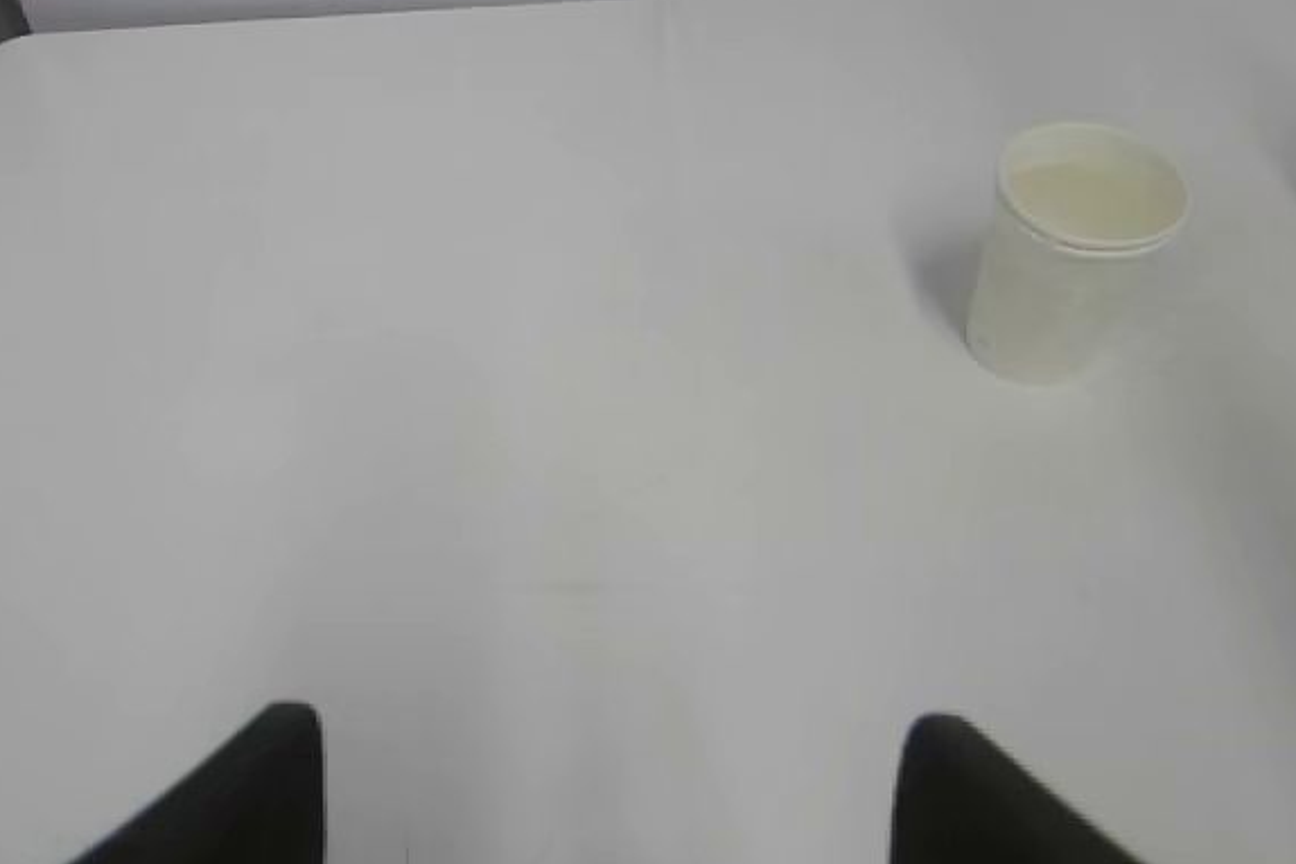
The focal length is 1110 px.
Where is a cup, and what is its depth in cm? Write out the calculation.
Position in the image: (1091, 199)
Opposite edges: (996, 210), (1132, 298)
Apparent span = √((1132 - 996)² + (298 - 210)²) = 162 px
True span ≈ 6.1 cm
Depth = focal length · true span / apparent span = 1110 · 6.1 / 162 = 41.8 cm
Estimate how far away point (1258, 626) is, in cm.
39.0
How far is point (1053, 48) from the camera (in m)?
0.63
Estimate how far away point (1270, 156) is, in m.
0.56
